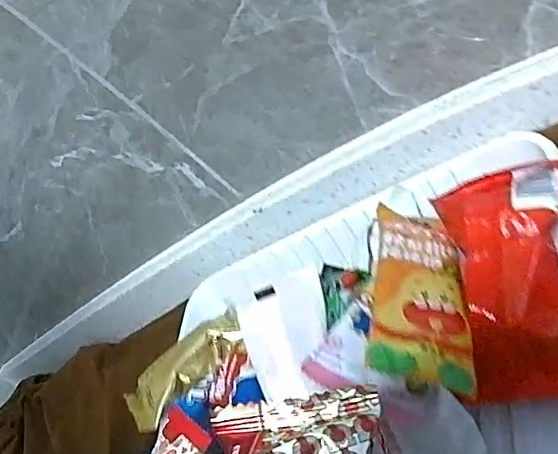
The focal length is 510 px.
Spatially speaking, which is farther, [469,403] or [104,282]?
[104,282]

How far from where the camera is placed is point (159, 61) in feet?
0.93

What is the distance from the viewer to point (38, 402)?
1.680ft

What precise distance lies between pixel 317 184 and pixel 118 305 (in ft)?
0.75

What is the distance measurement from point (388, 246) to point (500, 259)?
0.173ft

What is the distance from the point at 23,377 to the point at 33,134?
39.1 centimetres

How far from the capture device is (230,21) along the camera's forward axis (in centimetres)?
26.3

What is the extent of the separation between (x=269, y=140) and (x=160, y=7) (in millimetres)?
108

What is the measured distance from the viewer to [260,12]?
258 millimetres

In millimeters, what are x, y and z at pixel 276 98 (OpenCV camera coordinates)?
(-2, -77, 296)

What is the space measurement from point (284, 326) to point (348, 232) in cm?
11.6

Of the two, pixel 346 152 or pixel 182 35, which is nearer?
pixel 182 35

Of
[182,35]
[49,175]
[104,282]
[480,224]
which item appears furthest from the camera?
[104,282]

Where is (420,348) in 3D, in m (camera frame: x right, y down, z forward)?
(0.053, 0.043, 0.178)

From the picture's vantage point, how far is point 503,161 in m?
0.26

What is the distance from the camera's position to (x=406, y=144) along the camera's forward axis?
288 mm

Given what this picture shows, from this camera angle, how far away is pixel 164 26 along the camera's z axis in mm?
267

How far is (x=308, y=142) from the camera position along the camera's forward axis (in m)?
0.32

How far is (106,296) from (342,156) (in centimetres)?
26.1

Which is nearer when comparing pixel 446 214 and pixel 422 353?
pixel 422 353

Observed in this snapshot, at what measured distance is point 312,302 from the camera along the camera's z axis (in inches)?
8.60

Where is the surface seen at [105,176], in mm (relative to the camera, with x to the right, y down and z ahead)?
(-124, -41, 352)

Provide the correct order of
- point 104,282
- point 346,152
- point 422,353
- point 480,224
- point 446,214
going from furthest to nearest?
point 104,282
point 346,152
point 446,214
point 480,224
point 422,353
